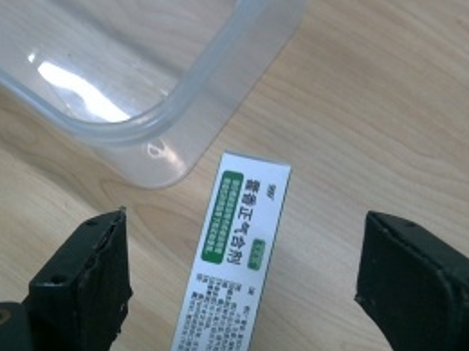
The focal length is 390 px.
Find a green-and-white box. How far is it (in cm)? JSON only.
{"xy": [226, 294], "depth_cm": 14.2}
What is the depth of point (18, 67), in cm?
27.0
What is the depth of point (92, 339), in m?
0.076
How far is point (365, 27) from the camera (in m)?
0.266
